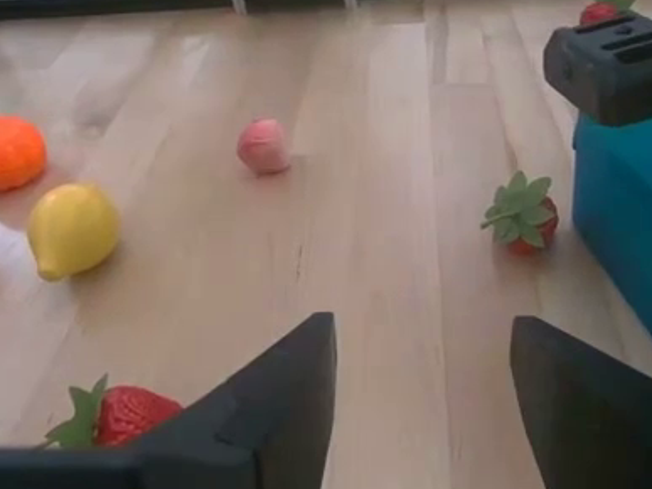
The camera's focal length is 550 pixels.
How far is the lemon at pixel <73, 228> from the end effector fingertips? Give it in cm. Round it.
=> 24 cm.
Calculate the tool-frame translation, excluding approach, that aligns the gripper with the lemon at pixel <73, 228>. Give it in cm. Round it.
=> Left 16 cm, then down 3 cm.
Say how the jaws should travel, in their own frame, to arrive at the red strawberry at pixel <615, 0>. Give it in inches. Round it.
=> Right 7 in, then up 4 in, then forward 15 in.
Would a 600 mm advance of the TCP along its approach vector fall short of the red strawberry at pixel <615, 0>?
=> Nope.
